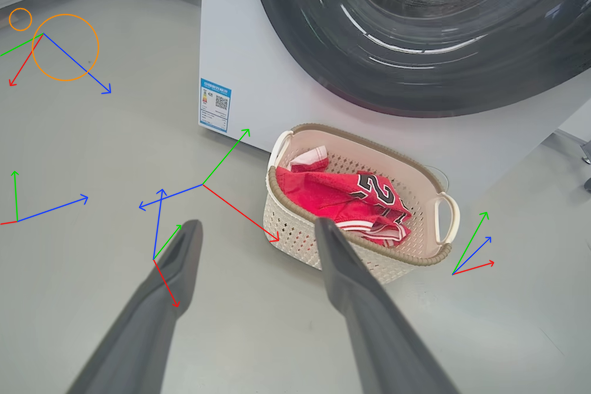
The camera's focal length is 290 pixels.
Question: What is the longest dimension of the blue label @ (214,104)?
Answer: Along its longest axis, the blue label @ (214,104) measures 4.0 inches.

